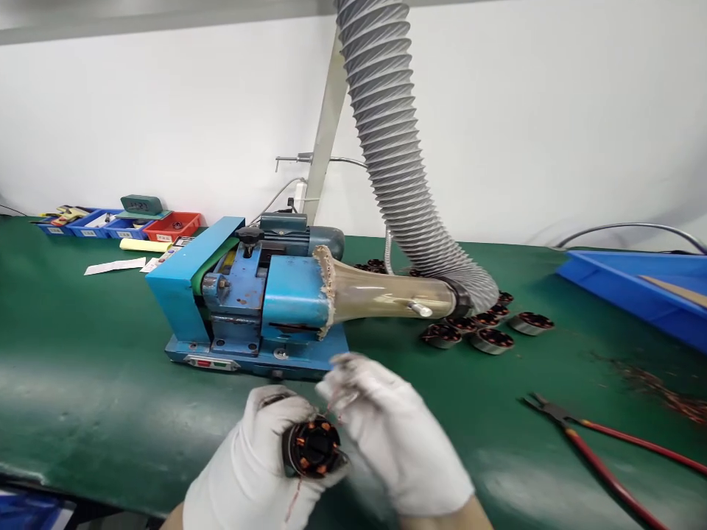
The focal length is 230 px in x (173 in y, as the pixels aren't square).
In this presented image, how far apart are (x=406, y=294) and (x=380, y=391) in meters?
0.17

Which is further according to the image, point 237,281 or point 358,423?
point 237,281

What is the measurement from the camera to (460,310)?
0.39 meters

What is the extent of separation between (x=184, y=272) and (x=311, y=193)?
52.1 centimetres

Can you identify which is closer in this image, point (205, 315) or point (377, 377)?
point (377, 377)

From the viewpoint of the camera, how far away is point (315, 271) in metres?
0.33

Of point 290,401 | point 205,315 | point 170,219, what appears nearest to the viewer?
point 290,401

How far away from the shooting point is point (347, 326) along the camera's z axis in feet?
1.74

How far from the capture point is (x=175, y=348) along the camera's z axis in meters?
0.27

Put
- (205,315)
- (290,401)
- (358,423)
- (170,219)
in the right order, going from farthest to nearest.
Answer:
(170,219) > (205,315) > (358,423) > (290,401)

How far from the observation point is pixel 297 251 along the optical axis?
464mm

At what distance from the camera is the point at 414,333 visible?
567 mm

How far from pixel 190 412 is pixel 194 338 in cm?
12.4

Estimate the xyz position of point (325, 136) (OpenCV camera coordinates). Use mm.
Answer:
(-56, -388, 541)

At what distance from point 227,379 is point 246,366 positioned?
0.168 feet

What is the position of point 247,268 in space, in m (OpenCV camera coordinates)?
(-0.141, 0.008, 0.308)

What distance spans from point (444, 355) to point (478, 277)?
217 mm

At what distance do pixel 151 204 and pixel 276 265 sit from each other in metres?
0.68

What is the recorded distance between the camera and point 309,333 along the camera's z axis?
30.0cm

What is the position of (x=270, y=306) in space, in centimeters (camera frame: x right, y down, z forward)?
(-8.7, 6.3, 25.3)

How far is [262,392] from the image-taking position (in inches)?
6.88

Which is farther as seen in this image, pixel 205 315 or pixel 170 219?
pixel 170 219

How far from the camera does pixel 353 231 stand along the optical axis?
0.99m
